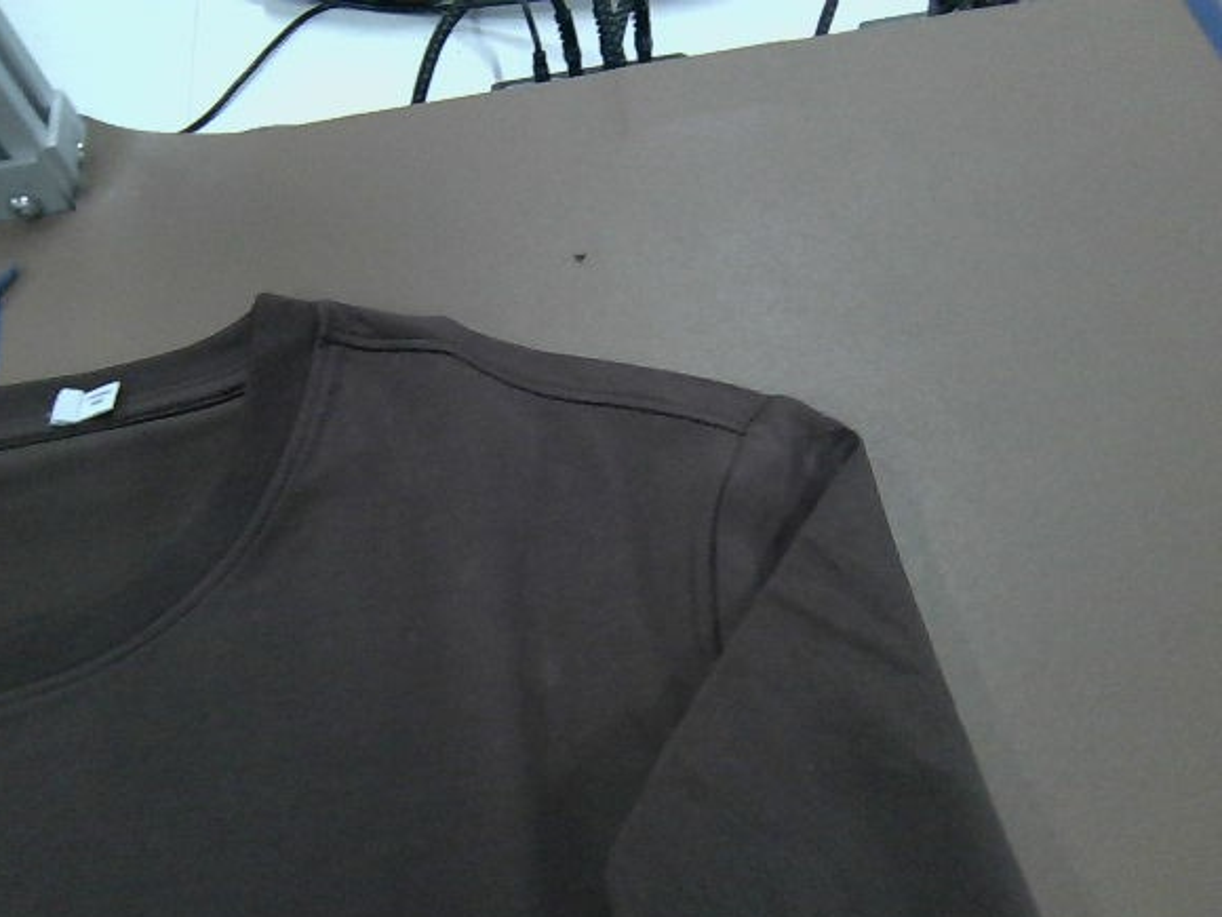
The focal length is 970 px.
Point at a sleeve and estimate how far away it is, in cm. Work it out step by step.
Pixel: (812, 854)
Edge pixels: (627, 817), (948, 694)
Size in the image = √((948 − 627)² + (817 − 694)²) = 344 px
Physical size ≈ 7.8 cm
Depth = focal length × physical size ÷ size in the image = 970 × 7.8 ÷ 344 = 22.0 cm
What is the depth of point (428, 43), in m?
0.512
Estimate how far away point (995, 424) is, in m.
0.257
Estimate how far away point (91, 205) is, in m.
0.319
